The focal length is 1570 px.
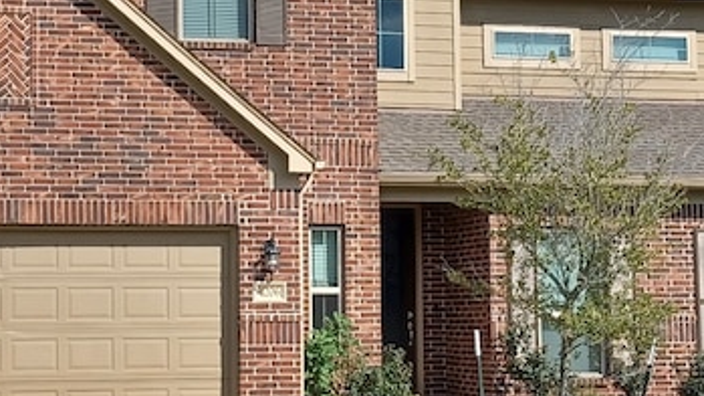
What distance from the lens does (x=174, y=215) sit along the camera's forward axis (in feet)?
54.4

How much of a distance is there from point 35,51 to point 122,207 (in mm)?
1861

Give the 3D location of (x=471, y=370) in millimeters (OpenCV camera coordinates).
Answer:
(1512, 2196, 20204)

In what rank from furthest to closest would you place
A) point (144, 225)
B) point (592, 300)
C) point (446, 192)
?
point (446, 192) > point (144, 225) > point (592, 300)

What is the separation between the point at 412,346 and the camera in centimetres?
2124

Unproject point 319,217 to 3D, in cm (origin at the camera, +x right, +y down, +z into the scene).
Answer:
(-39, 23, 1881)

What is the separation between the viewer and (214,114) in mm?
16672

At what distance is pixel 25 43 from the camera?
52.8ft

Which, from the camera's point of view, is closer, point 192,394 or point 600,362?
point 192,394

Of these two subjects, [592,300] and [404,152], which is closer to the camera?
[592,300]

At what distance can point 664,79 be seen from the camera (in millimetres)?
23084

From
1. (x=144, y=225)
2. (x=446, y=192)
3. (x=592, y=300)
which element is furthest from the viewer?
(x=446, y=192)

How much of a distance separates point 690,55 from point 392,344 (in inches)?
249

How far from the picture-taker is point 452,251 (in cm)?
2076

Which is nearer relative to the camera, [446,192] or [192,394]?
[192,394]

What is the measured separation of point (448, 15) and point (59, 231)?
705 centimetres

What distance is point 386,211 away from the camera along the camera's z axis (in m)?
21.4

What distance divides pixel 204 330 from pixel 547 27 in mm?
8101

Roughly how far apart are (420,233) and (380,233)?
3.40ft

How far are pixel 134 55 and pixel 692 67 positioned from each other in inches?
394

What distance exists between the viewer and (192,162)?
54.6 ft

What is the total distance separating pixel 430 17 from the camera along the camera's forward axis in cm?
2104

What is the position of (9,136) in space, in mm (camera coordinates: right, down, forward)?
(-3538, -632, 16002)
